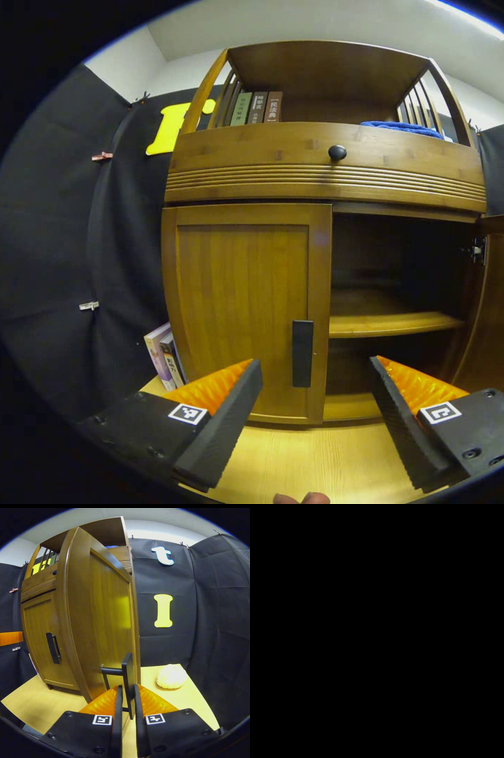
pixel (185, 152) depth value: 0.352 m
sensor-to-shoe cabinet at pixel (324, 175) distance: 0.298 m
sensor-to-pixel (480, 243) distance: 0.217 m
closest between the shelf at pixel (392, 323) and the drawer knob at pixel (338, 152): the drawer knob
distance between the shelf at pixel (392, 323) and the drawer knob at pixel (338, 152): 0.338 m
